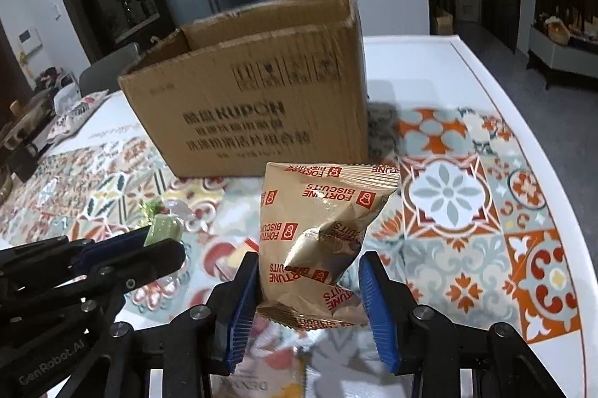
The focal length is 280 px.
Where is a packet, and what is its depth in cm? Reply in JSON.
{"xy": [318, 211], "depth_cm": 9.9}
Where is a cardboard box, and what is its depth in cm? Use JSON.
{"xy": [243, 88], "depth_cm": 21.4}
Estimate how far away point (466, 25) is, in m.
2.475
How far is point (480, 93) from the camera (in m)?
0.340
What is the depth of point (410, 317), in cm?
7.0
